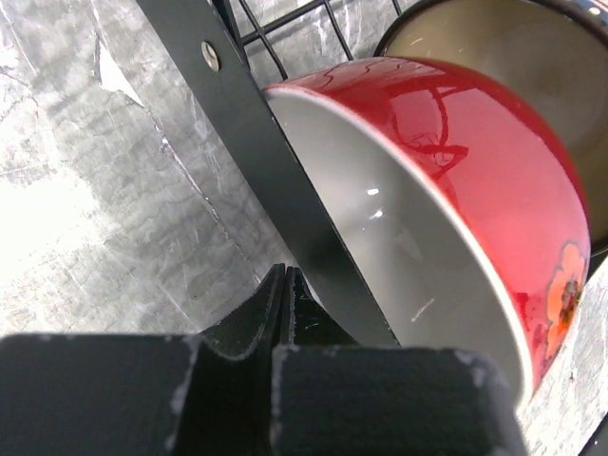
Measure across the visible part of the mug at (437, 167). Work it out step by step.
Real size ≈ 8.1 cm
Edges: (378, 58), (547, 367)
Size in the image = √((547 − 378)² + (367 − 58)²) = 352 px
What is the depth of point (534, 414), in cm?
28.7
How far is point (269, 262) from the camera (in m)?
0.179
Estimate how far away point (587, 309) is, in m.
0.307
